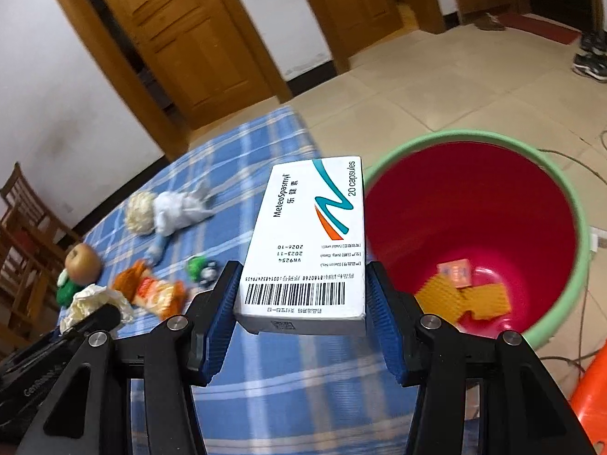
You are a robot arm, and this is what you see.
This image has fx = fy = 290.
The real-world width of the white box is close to 1.8 inches.
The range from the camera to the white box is 4.0 inches.
